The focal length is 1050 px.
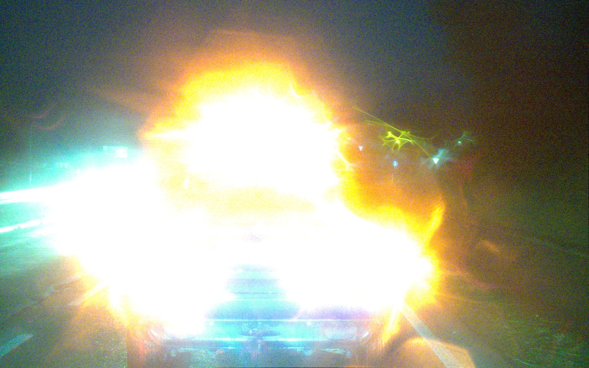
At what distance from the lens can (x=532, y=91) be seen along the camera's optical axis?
1418 inches

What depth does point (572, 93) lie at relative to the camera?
31.5 metres

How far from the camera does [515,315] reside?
1002cm

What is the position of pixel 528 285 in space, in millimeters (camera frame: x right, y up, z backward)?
(2873, -1270, -12805)

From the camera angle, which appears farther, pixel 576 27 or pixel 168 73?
pixel 576 27

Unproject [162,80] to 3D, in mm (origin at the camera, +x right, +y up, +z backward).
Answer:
(-798, 611, -6464)

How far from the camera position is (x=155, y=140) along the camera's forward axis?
6498 millimetres

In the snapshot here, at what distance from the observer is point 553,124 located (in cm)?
3487

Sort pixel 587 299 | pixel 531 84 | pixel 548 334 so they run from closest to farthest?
1. pixel 548 334
2. pixel 587 299
3. pixel 531 84

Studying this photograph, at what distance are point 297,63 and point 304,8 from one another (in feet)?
1.08

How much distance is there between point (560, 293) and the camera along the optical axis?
1196 cm

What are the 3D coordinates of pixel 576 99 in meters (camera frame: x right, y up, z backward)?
(8.60, 2.42, -31.86)

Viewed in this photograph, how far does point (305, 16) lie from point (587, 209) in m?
21.0

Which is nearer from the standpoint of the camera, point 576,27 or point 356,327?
point 356,327

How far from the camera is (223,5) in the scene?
6.41 m

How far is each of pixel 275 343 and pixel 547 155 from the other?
1114 inches

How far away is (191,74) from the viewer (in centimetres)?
642

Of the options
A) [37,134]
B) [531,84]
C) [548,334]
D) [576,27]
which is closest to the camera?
[548,334]

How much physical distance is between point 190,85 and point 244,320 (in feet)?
4.77

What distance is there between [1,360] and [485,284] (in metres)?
6.47

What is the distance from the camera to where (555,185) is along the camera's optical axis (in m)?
31.5

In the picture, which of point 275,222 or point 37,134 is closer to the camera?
point 275,222

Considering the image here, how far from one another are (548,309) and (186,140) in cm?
439
